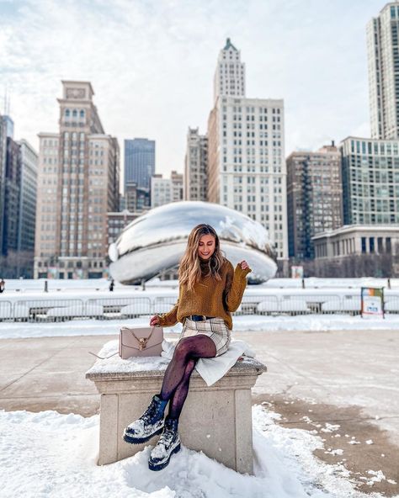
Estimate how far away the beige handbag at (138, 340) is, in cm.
294.1
